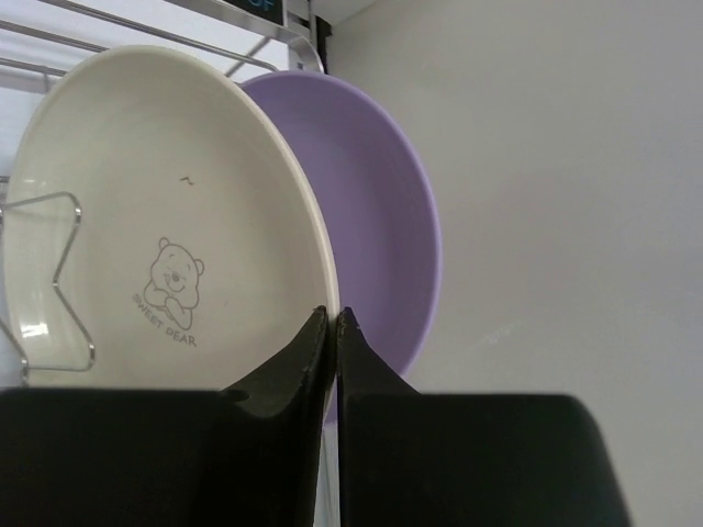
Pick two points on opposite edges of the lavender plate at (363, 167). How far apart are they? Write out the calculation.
Physical span ≈ 14.4 cm
Opposite edges: (308, 72), (427, 334)
Span in the image = √((427 − 308)² + (334 − 72)²) = 288 px
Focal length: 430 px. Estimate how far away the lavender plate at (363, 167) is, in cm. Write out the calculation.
Depth = focal length × physical span ÷ span in the image = 430 × 14.4 ÷ 288 = 21.5 cm
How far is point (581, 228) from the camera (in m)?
0.333
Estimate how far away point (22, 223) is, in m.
0.206
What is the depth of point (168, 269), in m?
0.192
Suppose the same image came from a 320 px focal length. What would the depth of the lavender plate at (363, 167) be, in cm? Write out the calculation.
Depth = focal length × physical span ÷ span in the image = 320 × 14.4 ÷ 288 = 16.0 cm
